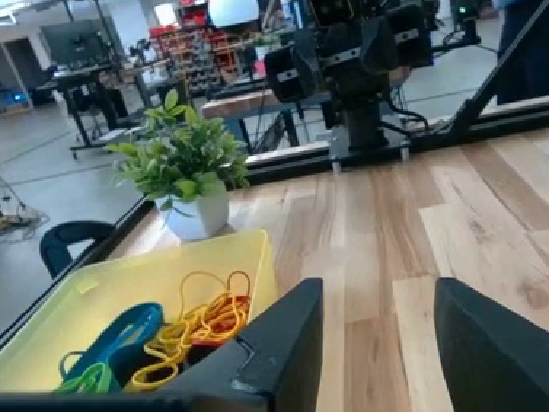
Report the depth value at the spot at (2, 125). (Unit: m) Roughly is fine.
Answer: 5.18 m
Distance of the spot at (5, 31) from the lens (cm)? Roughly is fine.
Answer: 471 cm
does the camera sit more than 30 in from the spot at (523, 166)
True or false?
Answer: false
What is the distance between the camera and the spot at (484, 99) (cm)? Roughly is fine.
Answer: 68 cm
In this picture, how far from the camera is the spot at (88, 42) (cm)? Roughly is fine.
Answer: 474 cm
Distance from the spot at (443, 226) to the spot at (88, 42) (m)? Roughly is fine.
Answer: 4.91 m
